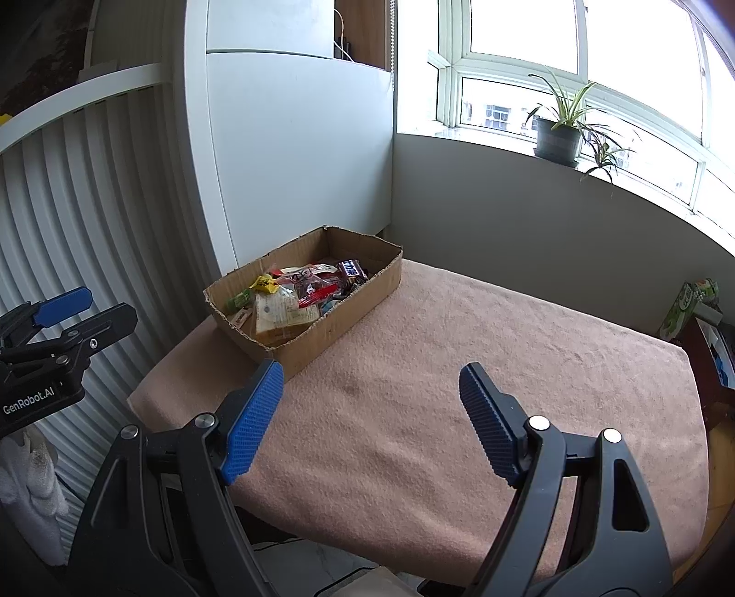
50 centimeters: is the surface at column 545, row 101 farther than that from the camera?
Yes.
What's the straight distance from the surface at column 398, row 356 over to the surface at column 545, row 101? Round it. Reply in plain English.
It comes to 148 centimeters.
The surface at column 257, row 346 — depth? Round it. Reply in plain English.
Around 26 centimeters.
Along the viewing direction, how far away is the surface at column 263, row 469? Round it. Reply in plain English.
Roughly 21 centimeters from the viewpoint.
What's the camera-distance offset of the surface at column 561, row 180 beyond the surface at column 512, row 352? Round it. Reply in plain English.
My estimate is 28 centimeters.
